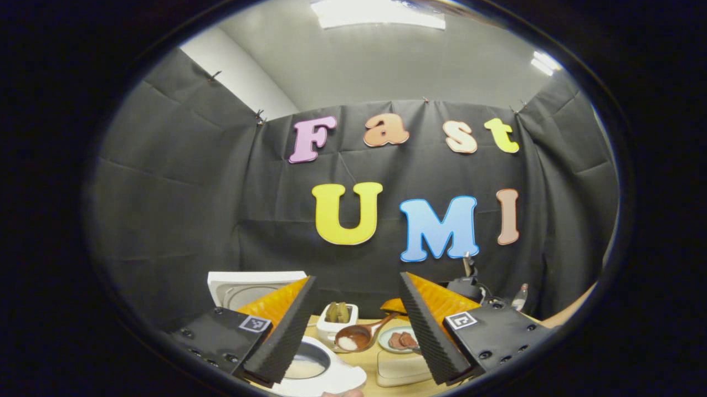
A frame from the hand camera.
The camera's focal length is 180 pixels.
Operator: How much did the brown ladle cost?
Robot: Can't tell from the photo
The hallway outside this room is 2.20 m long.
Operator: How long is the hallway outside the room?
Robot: The hallway outside the room is 2.20 m long.
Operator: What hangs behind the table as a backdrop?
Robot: Black cloth
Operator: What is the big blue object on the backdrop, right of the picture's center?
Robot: A letter M
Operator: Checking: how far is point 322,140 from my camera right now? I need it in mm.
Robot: 989 millimetres
